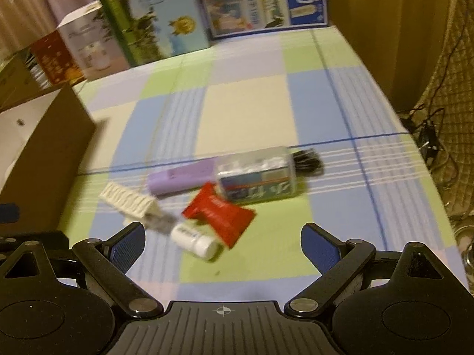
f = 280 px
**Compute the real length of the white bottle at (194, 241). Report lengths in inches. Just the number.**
2.1

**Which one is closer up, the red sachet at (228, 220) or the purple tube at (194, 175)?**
red sachet

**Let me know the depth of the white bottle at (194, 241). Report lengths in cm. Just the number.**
27.1

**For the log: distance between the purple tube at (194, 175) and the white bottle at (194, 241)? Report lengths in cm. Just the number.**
9.6

